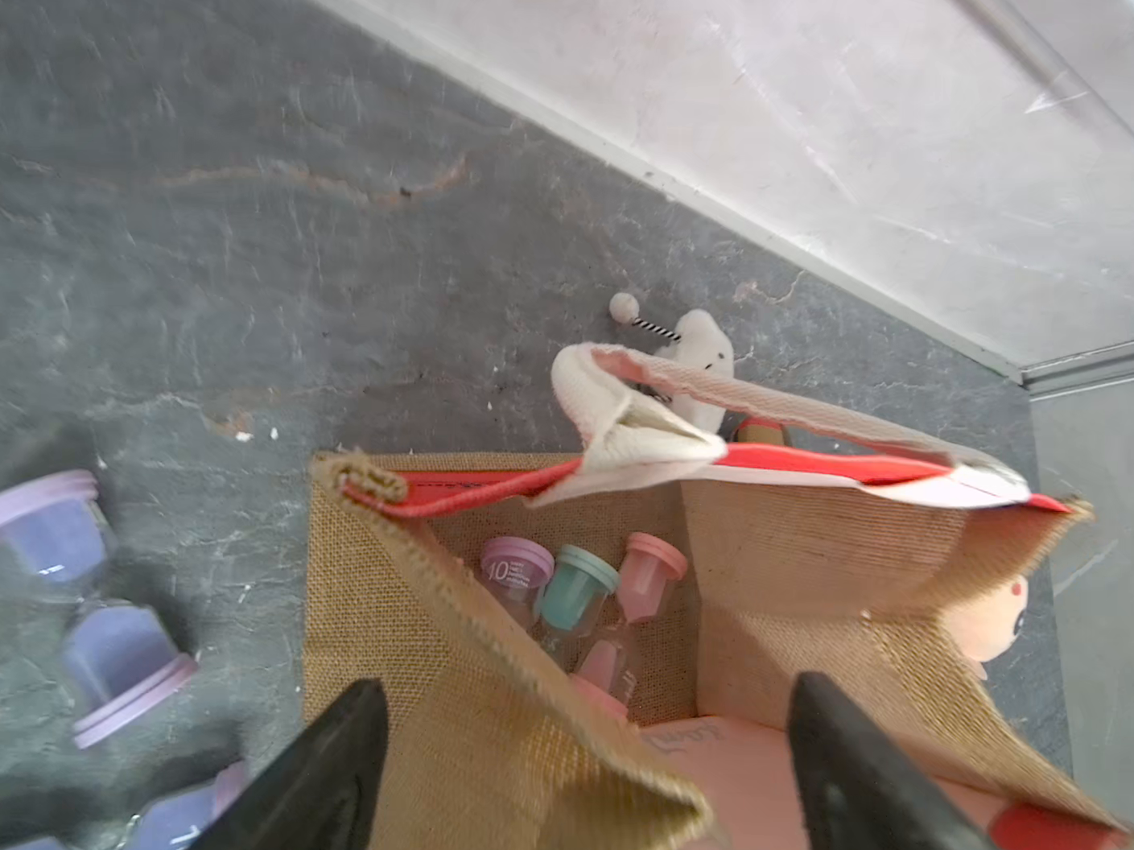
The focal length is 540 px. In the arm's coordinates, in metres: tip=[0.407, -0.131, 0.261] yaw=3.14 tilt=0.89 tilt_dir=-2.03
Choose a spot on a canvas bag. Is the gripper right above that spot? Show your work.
Canvas bag: pixel (930, 538)
Spot straight below the gripper: (380, 630)
Gap right in the picture ≈ 0.162 m
Gap up in the picture ≈ 0.036 m
Picture right, in the arm's axes = (cos(yaw), sin(yaw)) = (cos(3.14), sin(3.14)) = (-1.000, 0.002)
Picture up, in the arm's axes = (-sin(yaw), cos(yaw)) = (-0.002, -1.000)
Move = gap right * picture right + gap up * picture up = 0.162 * (-1.000, 0.002) + 0.036 * (-0.002, -1.000) = (-0.162, -0.036) m
Target = tip + move = (0.407, -0.131) + (-0.162, -0.036) = (0.245, -0.167) m
Distance to move = sqrt((-0.162)^2 + (-0.036)^2) = 0.166 m
Lined up (within 0.02 m)? 0.166 >= 0.02, so no
